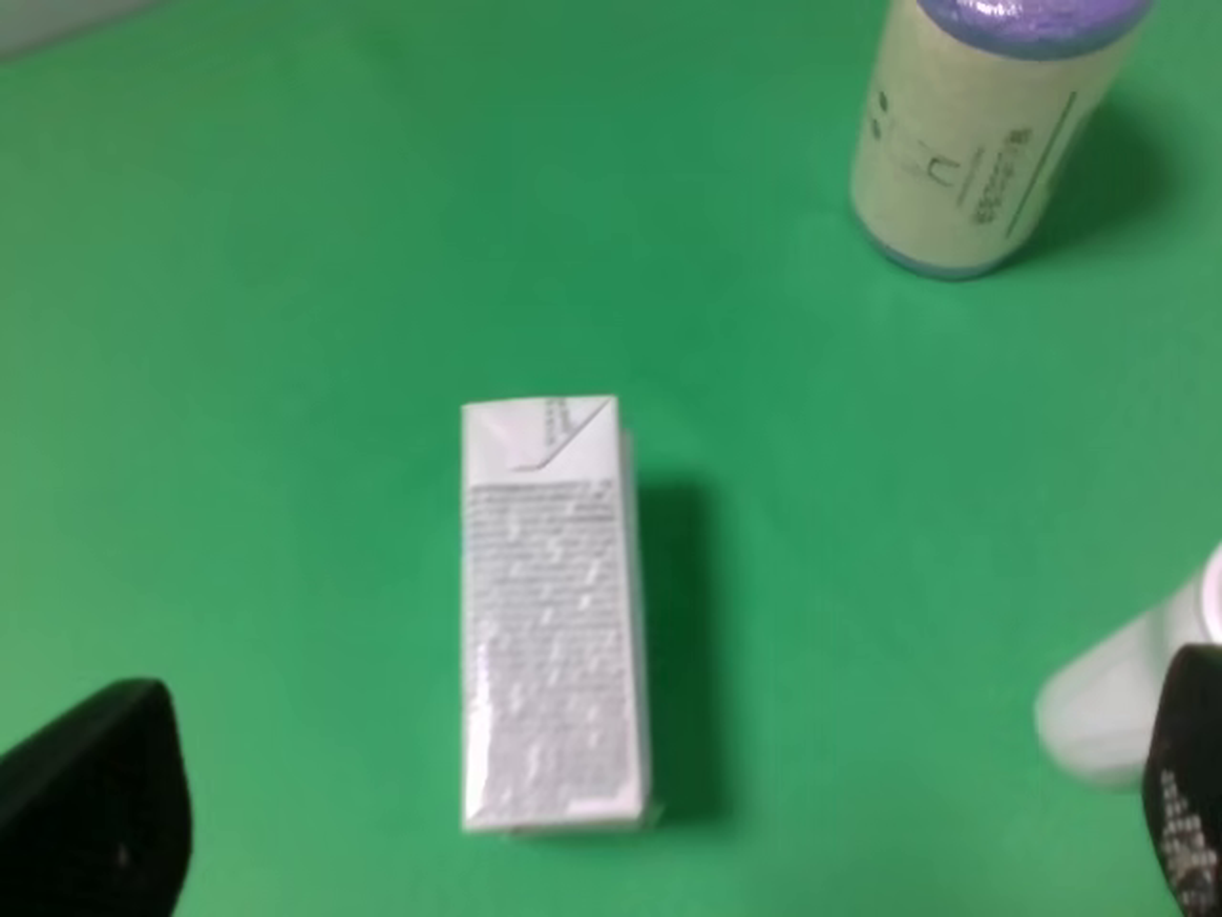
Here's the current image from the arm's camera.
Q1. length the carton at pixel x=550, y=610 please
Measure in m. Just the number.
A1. 0.104

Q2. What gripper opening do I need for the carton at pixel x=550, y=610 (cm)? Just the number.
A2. 4.3

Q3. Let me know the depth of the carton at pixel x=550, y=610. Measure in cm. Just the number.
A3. 27.9

